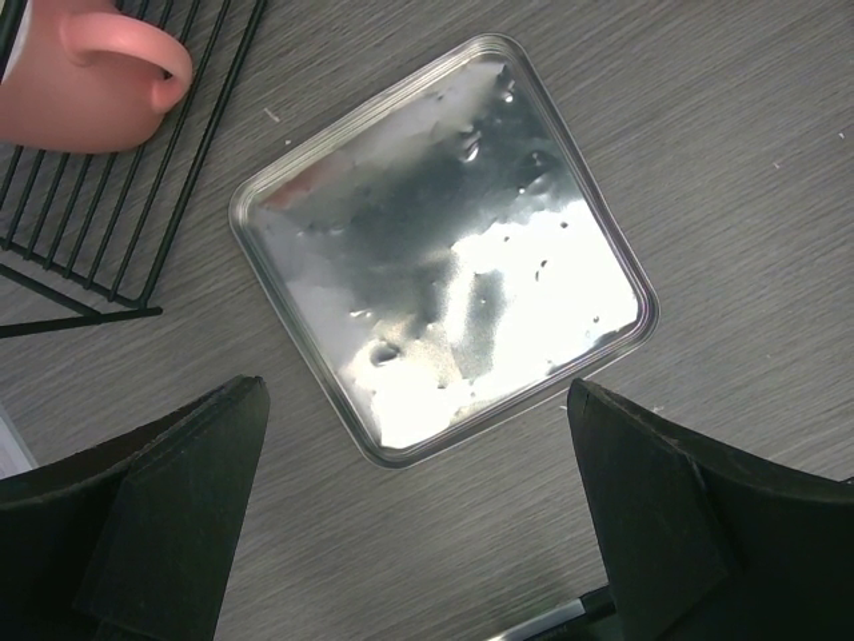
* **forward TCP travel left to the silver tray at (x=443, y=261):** 5.3 inches
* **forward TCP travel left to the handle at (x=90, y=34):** 4.8 inches
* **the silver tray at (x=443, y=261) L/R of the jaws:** right
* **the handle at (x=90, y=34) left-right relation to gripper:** left
